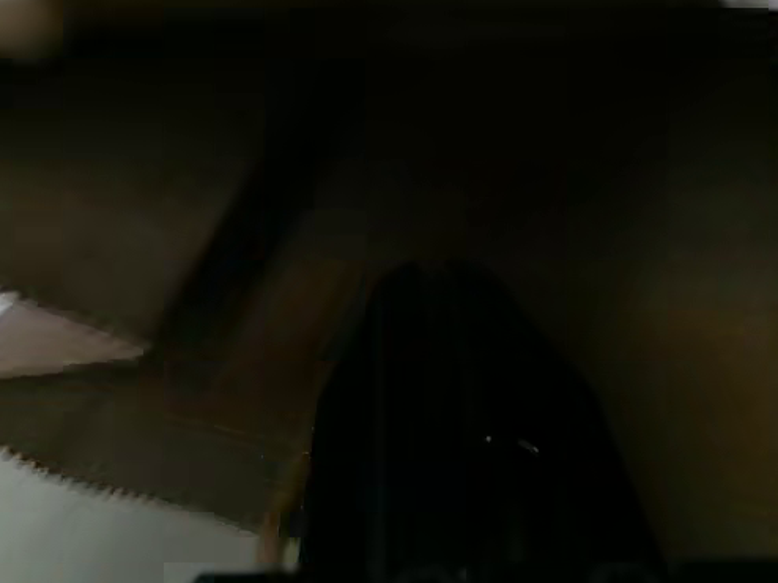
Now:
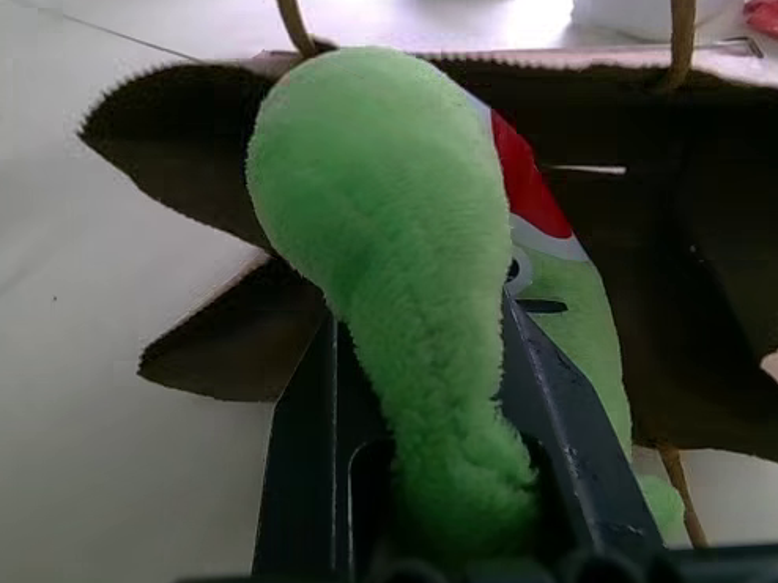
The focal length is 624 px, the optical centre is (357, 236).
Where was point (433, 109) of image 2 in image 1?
moved
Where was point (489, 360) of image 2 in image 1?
moved
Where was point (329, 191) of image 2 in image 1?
moved
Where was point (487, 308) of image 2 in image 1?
moved
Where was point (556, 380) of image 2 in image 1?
on the gripper
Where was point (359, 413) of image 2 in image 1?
on the gripper
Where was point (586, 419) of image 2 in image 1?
on the gripper
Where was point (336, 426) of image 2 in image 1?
on the gripper
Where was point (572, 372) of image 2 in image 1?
on the gripper
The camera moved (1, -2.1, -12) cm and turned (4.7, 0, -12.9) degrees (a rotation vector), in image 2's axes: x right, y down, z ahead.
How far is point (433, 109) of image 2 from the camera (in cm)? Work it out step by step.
Same point in image 1: it moved, so can't triangulate
Estimated depth ~ 7.7 cm
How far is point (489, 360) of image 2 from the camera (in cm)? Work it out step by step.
Same point in image 1: it moved, so can't triangulate
Estimated depth ~ 6.2 cm
